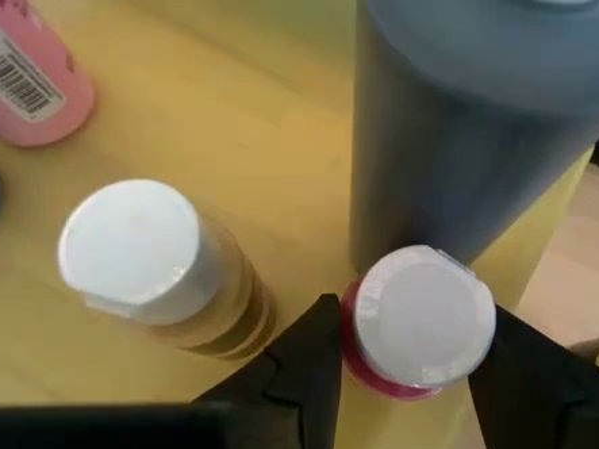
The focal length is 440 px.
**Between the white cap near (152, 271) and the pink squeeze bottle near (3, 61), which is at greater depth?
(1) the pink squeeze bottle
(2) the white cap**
1

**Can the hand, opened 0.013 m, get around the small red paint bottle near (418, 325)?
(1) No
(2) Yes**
1

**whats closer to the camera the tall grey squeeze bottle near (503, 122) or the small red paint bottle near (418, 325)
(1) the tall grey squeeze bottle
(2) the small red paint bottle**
1

